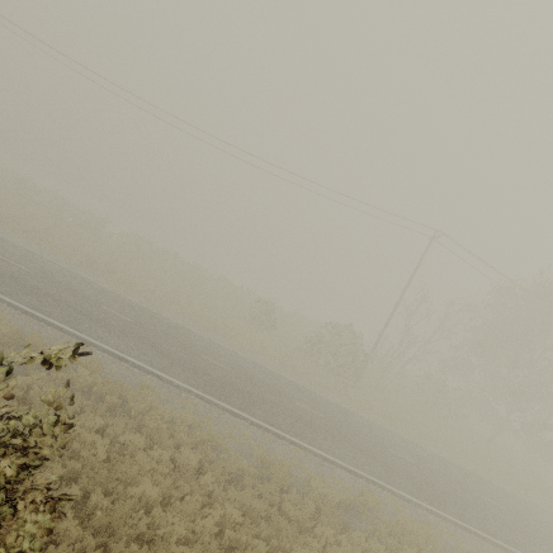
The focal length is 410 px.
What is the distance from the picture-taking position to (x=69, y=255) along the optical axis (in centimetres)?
2648

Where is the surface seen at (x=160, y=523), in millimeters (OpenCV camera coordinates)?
(-2477, 5309, 8296)

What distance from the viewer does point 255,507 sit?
1055 centimetres

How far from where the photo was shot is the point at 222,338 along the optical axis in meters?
24.4

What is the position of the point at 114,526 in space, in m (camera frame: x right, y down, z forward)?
(-3.10, 4.85, 7.51)

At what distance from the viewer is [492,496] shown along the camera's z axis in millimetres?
18498

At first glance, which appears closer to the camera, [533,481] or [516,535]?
[516,535]

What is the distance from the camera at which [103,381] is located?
1276 centimetres

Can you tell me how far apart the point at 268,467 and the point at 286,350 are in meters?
15.8

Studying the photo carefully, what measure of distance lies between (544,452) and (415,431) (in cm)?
1123

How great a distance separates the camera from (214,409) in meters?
14.8

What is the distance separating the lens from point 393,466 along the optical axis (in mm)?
16617

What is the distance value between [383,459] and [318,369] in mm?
9941

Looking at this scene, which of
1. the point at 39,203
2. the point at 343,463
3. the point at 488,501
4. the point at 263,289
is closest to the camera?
the point at 343,463

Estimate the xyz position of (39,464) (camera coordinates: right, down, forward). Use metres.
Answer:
(-2.13, 1.72, 3.63)

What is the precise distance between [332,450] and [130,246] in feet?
90.1

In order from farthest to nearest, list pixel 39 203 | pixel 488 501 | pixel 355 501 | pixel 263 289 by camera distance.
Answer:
pixel 263 289
pixel 39 203
pixel 488 501
pixel 355 501

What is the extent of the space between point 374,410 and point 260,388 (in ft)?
31.7

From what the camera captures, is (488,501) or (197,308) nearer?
(488,501)

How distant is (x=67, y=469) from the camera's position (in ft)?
28.8

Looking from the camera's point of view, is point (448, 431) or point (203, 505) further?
point (448, 431)
